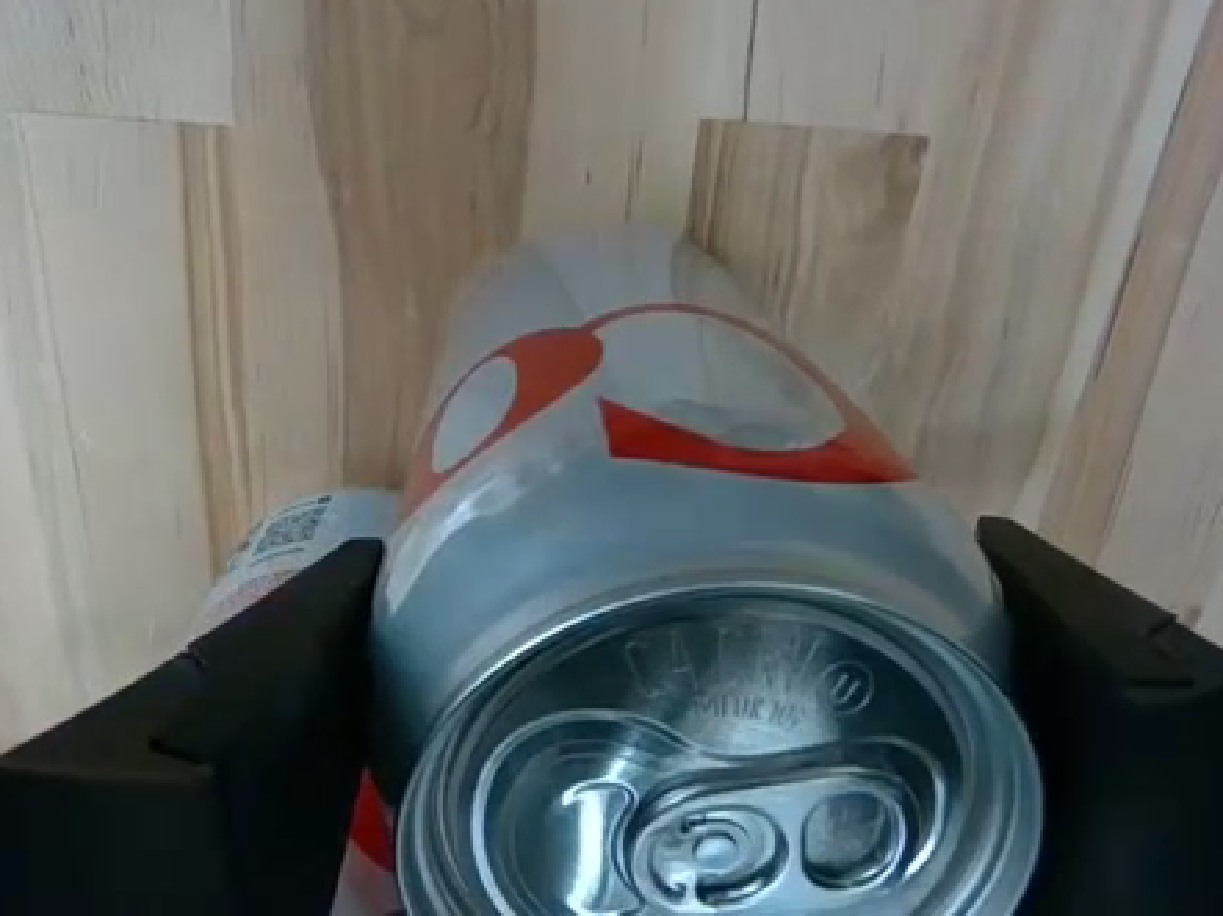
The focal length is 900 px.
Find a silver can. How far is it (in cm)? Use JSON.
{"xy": [701, 731], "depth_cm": 7.0}
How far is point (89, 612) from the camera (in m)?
0.215
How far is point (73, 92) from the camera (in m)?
0.170
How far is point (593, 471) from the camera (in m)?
0.074
